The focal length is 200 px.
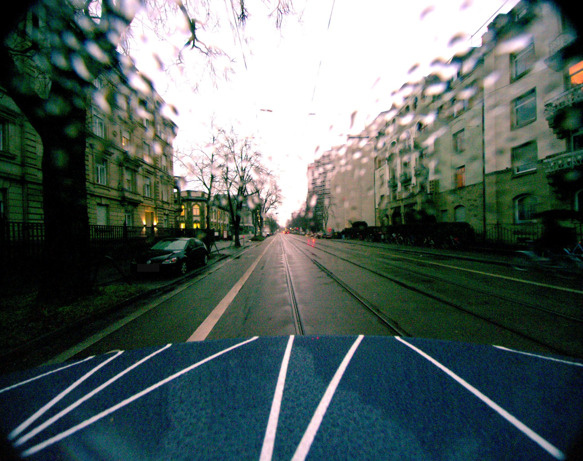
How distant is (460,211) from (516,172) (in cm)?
531

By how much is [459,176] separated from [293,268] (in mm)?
21837

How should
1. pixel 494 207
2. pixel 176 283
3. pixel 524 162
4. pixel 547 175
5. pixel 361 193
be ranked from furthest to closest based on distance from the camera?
pixel 361 193 → pixel 494 207 → pixel 524 162 → pixel 547 175 → pixel 176 283

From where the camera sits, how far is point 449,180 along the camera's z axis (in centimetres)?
2087

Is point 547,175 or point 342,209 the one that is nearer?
point 547,175

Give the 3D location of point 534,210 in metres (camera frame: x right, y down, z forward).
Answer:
(17.24, -1.61, 14.62)

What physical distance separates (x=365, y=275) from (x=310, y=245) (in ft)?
48.9

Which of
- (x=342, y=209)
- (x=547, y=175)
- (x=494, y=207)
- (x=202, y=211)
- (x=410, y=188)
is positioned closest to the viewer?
(x=547, y=175)

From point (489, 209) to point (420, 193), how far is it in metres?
6.31

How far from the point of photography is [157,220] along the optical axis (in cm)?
2427

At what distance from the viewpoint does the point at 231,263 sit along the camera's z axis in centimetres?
1155

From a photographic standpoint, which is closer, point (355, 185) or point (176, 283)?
point (176, 283)

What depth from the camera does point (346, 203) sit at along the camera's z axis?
57090 mm

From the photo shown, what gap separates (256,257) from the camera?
13403 mm

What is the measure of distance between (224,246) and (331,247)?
12705 mm

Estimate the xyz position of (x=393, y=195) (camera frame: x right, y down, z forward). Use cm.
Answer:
(1521, -557, 3083)

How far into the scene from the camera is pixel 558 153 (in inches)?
490

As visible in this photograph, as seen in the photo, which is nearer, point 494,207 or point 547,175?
point 547,175

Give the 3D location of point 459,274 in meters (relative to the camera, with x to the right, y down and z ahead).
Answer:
(6.12, 1.51, 7.52)

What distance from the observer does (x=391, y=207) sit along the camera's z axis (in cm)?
2823

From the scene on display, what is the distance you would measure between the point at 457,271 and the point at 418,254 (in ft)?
18.0

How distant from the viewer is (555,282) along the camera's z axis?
6.20 meters

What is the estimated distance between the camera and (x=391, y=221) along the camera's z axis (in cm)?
2827
